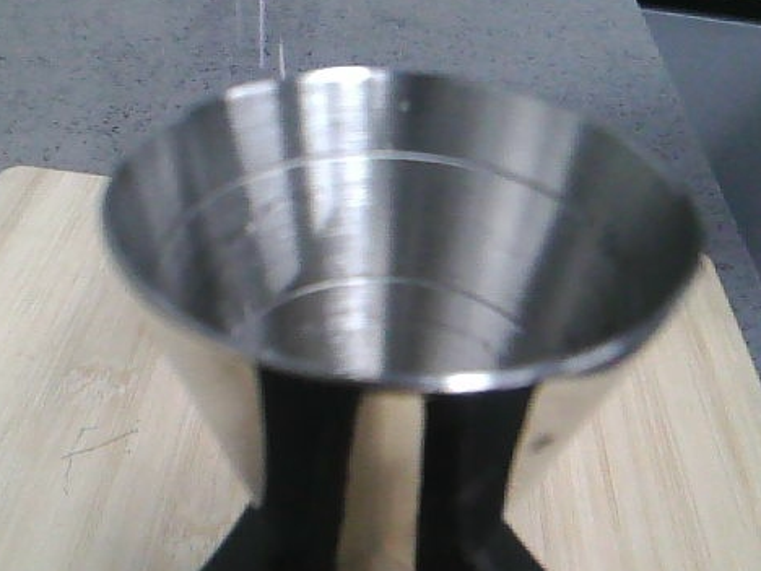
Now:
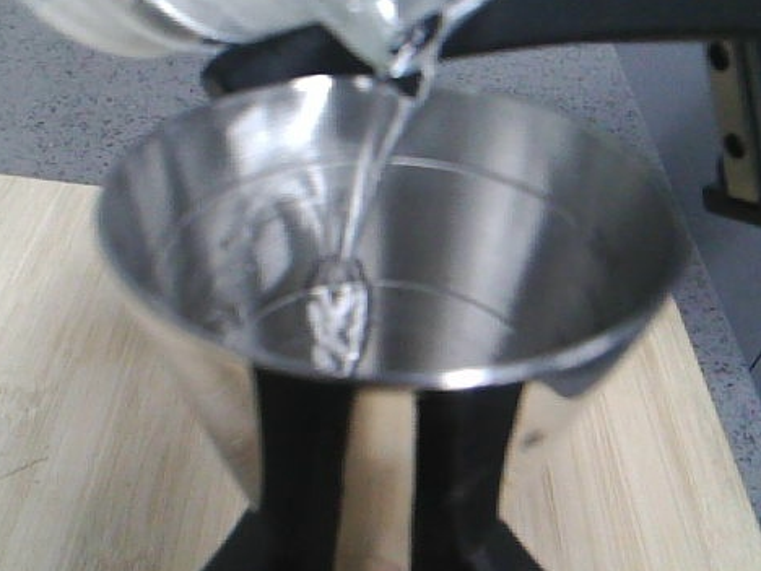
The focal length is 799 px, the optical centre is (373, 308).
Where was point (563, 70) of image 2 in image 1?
[611, 77]
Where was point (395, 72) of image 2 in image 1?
moved
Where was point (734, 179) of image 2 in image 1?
moved
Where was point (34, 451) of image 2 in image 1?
[125, 424]
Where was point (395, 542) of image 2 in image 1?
moved
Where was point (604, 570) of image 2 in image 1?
[661, 547]
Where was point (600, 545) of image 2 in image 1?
[657, 524]
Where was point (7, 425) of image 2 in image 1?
[99, 401]
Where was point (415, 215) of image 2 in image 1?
moved
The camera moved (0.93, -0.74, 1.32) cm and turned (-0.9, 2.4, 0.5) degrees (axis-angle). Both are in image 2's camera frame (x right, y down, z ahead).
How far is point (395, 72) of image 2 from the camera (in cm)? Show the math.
Match in image 1: it moved, so can't triangulate
Estimated depth ≈ 8.7 cm
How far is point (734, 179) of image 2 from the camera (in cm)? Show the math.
Match in image 1: it moved, so can't triangulate
Estimated depth ≈ 12.9 cm
